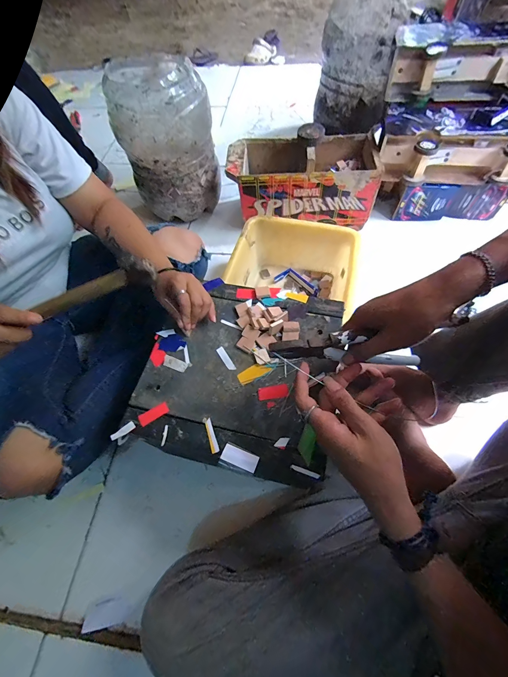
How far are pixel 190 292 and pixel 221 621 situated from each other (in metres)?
0.41

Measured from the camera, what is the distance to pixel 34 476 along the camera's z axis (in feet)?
1.28

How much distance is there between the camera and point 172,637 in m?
0.33

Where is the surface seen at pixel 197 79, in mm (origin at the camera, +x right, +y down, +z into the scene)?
(-125, -574, 642)

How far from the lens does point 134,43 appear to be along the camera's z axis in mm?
1871

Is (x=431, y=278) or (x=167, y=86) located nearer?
(x=431, y=278)

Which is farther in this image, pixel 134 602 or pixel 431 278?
pixel 134 602

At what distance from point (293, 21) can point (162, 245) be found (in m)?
2.09

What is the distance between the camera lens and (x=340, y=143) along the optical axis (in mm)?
753

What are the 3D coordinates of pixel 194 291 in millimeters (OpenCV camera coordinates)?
(-89, -70, 430)

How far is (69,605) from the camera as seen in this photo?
46.0cm

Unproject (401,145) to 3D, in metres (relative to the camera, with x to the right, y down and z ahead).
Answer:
(0.352, -0.460, 0.690)

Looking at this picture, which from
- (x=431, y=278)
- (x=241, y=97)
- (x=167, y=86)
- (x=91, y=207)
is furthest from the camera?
(x=241, y=97)

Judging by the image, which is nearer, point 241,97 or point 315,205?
point 315,205

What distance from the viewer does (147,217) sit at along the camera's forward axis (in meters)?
0.93

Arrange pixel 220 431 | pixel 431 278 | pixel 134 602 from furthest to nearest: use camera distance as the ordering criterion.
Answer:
pixel 134 602 > pixel 220 431 > pixel 431 278

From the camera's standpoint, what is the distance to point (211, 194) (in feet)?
2.72

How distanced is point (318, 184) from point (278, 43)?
53.45 inches

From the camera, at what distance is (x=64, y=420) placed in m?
0.42

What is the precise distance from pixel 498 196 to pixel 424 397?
0.62m

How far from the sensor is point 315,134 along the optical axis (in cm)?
66.7

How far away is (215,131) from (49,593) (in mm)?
1305

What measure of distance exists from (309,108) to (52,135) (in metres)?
1.03
